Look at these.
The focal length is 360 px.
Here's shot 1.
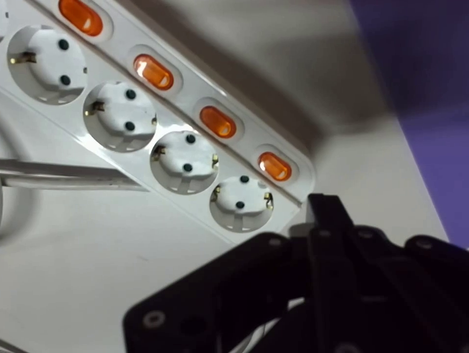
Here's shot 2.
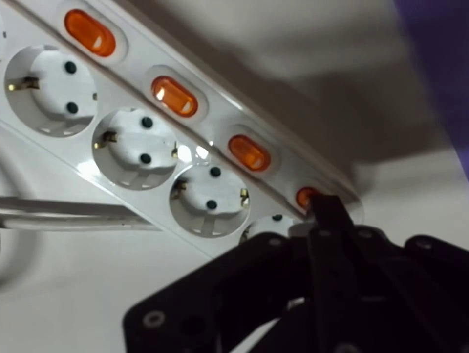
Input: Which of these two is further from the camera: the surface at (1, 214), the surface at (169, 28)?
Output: surface at (1, 214)
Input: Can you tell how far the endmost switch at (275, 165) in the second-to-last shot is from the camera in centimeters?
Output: 20.6
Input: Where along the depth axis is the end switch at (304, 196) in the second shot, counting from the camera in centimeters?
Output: 17.4
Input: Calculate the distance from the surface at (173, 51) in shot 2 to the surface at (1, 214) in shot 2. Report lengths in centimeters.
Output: 14.1
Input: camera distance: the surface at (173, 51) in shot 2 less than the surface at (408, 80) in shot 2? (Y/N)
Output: Y
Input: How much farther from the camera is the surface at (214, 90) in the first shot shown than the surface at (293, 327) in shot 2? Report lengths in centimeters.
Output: 10.8
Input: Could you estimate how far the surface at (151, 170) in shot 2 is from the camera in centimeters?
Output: 18.7
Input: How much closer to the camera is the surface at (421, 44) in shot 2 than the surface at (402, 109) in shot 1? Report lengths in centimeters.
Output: 4.8
